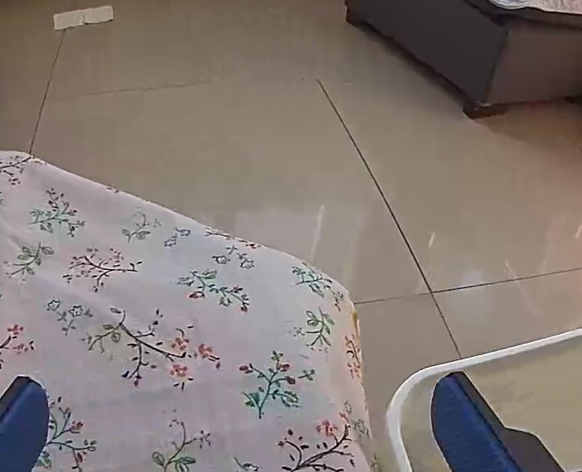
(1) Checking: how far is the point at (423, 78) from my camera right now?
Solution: roughly 1.161 meters
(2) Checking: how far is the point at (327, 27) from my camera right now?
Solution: roughly 1.306 meters
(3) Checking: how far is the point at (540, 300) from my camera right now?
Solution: roughly 0.717 meters
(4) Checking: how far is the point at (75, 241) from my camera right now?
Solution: roughly 0.367 meters
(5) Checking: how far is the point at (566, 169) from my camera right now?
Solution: roughly 0.981 meters
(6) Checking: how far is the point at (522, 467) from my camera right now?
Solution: roughly 0.079 meters
